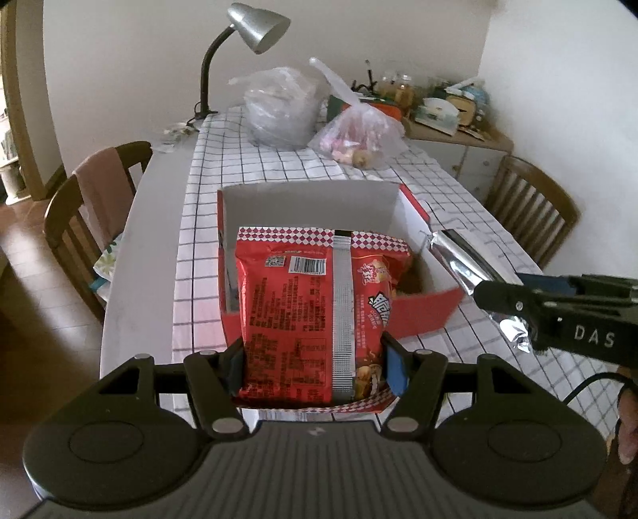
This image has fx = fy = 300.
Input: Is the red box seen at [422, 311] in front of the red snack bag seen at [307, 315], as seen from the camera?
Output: no
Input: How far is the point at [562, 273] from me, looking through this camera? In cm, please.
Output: 91.9 cm
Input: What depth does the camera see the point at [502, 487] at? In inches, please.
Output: 1.4 in
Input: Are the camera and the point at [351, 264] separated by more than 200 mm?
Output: no
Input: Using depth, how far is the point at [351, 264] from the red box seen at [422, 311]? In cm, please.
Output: 19.8 cm
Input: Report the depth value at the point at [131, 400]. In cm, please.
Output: 6.1 cm
